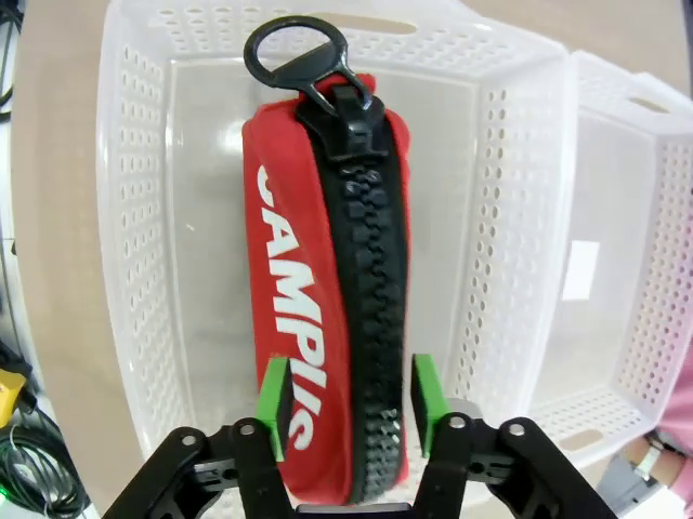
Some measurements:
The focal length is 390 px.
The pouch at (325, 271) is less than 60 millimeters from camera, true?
no
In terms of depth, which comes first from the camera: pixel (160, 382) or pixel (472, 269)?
pixel (160, 382)
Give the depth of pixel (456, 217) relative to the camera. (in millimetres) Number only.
247
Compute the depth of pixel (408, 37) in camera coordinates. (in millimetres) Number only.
167
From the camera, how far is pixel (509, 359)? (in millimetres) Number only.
219
